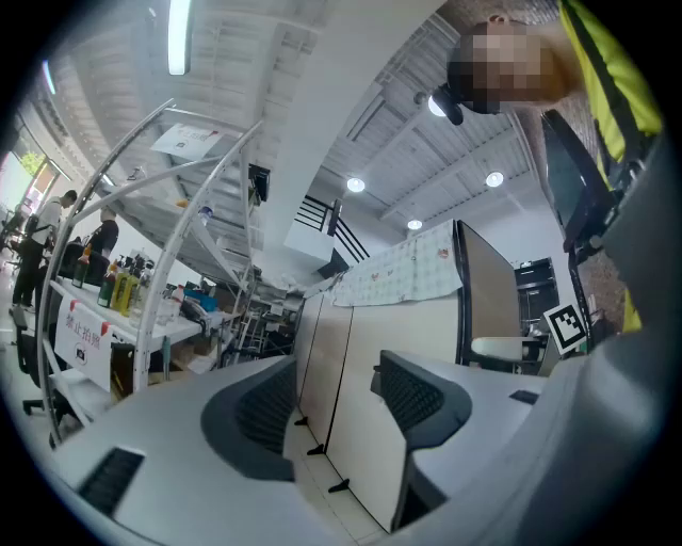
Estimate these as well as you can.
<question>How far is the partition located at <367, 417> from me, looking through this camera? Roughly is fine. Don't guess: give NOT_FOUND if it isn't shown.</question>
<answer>0.8 metres</answer>
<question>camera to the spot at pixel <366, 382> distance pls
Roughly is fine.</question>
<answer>0.9 metres</answer>
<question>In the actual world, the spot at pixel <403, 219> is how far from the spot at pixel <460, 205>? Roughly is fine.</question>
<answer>2.3 metres</answer>
